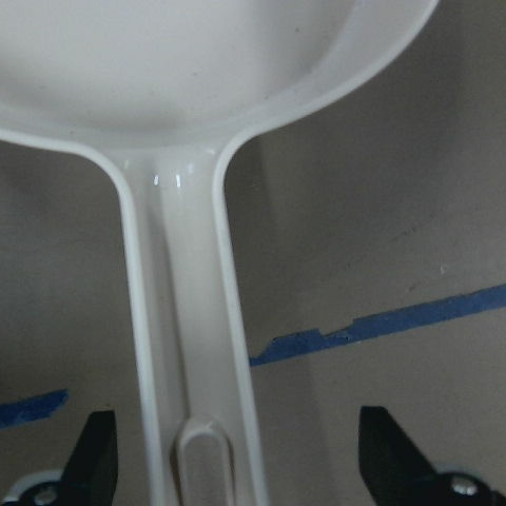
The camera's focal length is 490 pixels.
How far is the handle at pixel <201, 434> laterally from where the fingertips are? Use a full sentence.
Relative to the jaws, the side-to-side position of the handle is 0.4 inches left.
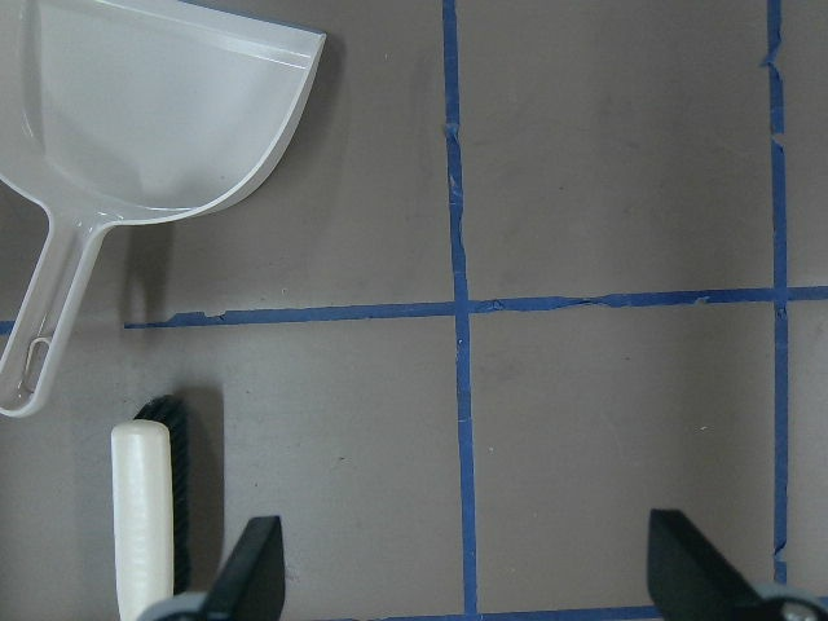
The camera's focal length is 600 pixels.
How far is the handle at pixel <39, 339> laterally from where the fingertips are? Use a full sentence.
Relative to the jaws, the side-to-side position of the handle at pixel <39, 339> is 9.6 inches left.
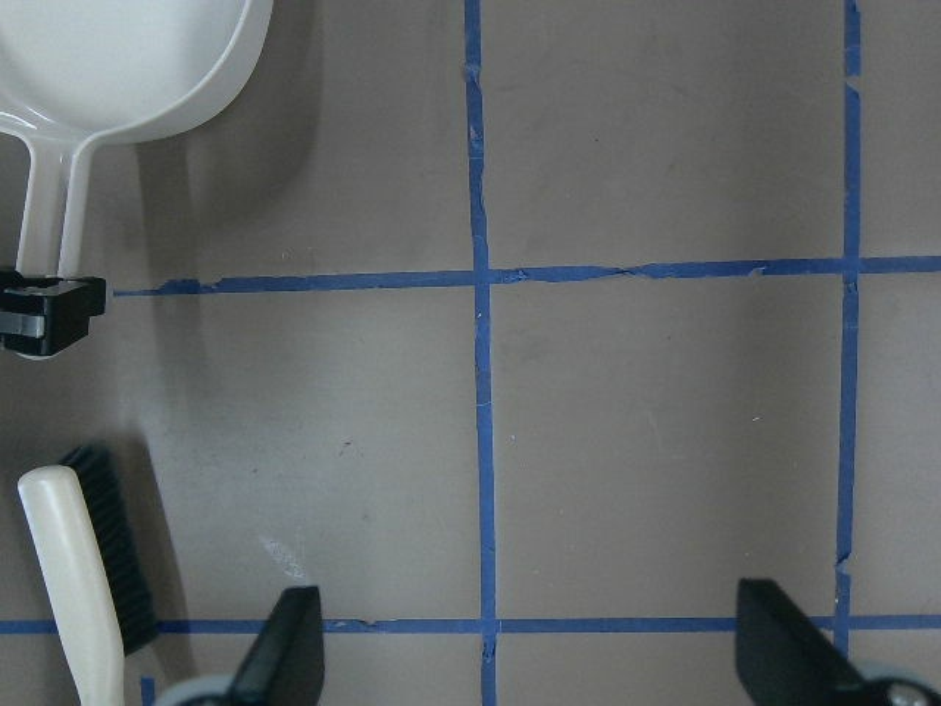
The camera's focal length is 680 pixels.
How far is the handle at pixel <50, 491> laterally from where the fingertips are? Use a full sentence.
Relative to the jaws, the side-to-side position of the handle at pixel <50, 491> is 10.7 inches left.
